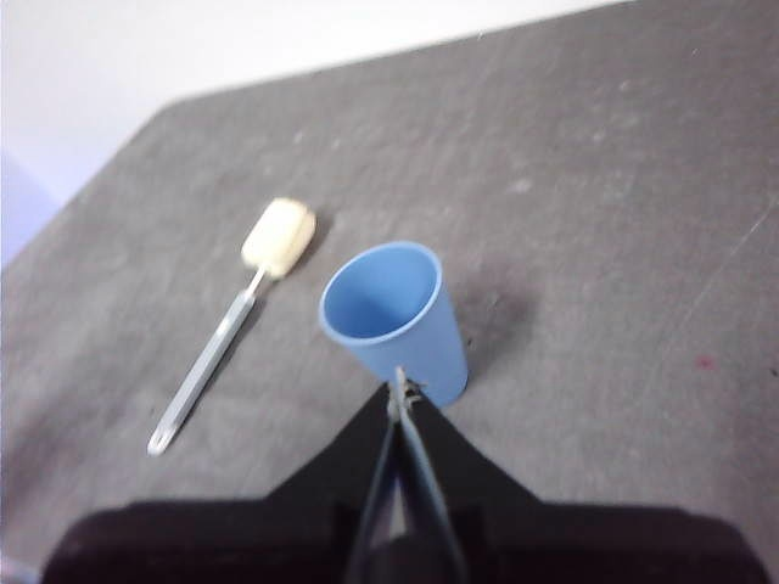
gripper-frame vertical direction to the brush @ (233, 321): down
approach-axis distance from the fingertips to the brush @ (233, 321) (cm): 36.2
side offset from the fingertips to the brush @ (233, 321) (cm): left 15.7
